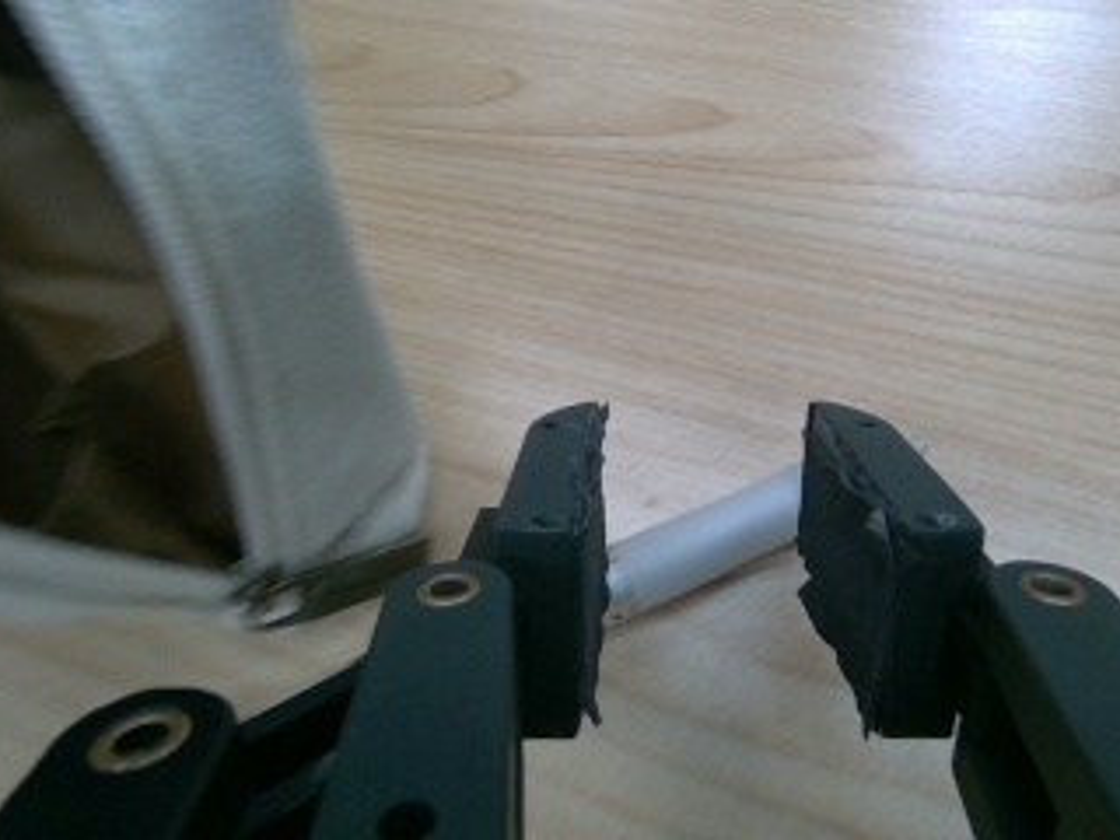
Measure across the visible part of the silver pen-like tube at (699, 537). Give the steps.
Physical size ~ 1.1 cm
Edges: (689, 513), (716, 574)
Size in pixels = sqrt((716 - 689)**2 + (574 - 513)**2) = 67 px
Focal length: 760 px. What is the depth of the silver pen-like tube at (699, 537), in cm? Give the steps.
Depth = focal length * physical size / size in pixels = 760 * 1.1 / 67 = 12.5 cm
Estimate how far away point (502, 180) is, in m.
0.17
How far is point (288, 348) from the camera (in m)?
0.08
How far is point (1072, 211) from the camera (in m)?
0.15
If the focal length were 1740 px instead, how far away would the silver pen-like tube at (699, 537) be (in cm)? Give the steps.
Depth = focal length * physical size / size in pixels = 1740 * 1.1 / 67 = 28.6 cm
